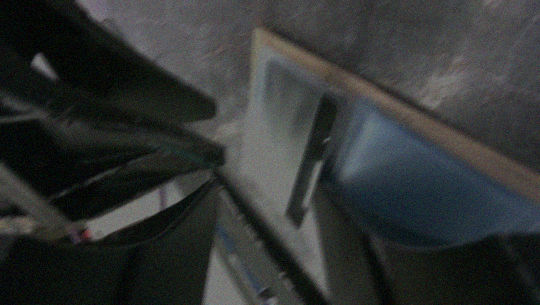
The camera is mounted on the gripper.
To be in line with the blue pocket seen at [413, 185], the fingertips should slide 2 in right.
